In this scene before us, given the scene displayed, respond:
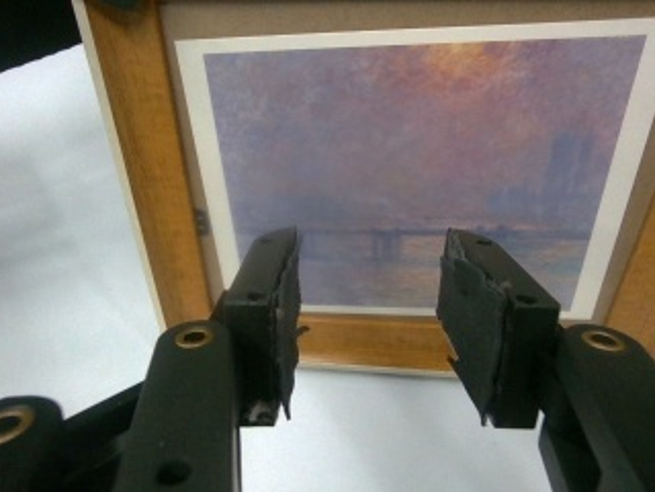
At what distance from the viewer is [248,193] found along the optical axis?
0.183 m

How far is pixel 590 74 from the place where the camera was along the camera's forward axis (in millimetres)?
150

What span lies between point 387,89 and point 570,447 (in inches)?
5.04

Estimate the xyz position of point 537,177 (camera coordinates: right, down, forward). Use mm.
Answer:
(80, -26, 169)

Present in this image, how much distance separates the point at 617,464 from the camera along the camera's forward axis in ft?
0.158

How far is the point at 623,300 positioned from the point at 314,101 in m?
0.152

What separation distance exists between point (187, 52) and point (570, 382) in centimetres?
15.7

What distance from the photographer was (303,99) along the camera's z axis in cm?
16.4

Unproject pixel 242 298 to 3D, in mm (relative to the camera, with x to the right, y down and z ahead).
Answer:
(-14, 9, 75)

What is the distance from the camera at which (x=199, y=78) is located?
16.3 centimetres

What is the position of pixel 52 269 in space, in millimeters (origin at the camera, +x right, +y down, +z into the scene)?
(-185, 16, 297)

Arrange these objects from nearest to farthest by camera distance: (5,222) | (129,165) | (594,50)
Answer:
(594,50) → (129,165) → (5,222)

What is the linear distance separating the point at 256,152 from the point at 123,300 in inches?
6.31

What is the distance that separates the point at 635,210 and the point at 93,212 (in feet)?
1.086

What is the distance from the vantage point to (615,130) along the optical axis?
158 millimetres

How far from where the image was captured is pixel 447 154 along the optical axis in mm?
168

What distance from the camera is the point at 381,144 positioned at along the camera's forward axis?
0.169 m

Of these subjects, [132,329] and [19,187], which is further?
[19,187]

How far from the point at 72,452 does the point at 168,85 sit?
139 mm

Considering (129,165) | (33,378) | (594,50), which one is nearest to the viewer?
(594,50)

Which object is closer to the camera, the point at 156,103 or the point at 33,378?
the point at 156,103

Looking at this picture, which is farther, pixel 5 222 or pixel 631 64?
pixel 5 222

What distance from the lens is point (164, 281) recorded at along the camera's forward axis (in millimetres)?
203
